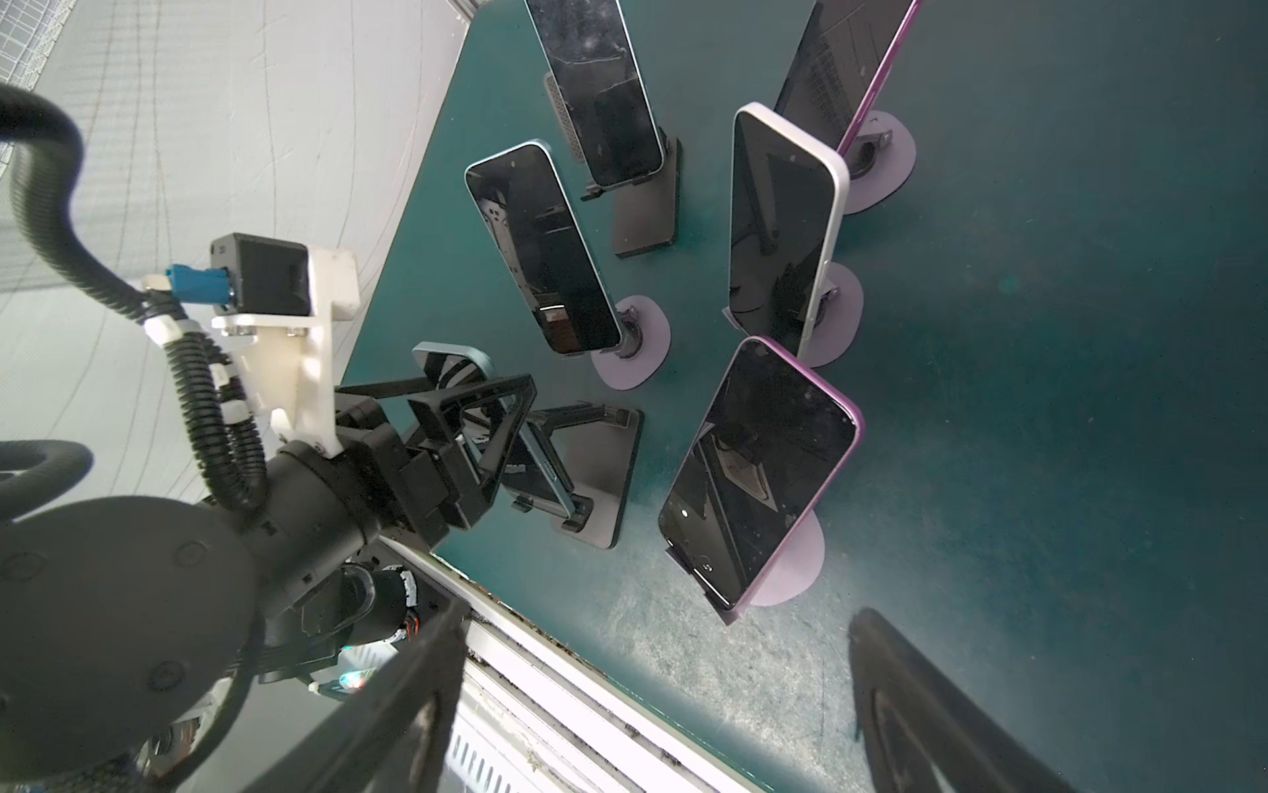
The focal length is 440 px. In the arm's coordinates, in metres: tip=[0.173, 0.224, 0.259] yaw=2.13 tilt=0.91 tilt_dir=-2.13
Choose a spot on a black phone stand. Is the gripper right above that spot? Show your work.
Black phone stand: pixel (596, 467)
Going straight down, the gripper lands at: (829, 569)
Offset right in the image: about -0.187 m
Offset up in the image: about 0.077 m
Image right, in the arm's axes = (cos(yaw), sin(yaw)) = (cos(2.13), sin(2.13)) = (-0.531, 0.848)
Image up, in the arm's axes = (-sin(yaw), cos(yaw)) = (-0.848, -0.531)
Move = offset right * image right + offset up * image up = -0.187 * (-0.531, 0.848) + 0.077 * (-0.848, -0.531) = (0.034, -0.199) m
Target = tip + move = (0.173, 0.224) + (0.034, -0.199) = (0.207, 0.025) m
Length of the move = sqrt(0.034^2 + (-0.199)^2) = 0.202 m
Lined up (within 0.02 m)? 0.202 >= 0.02, so no
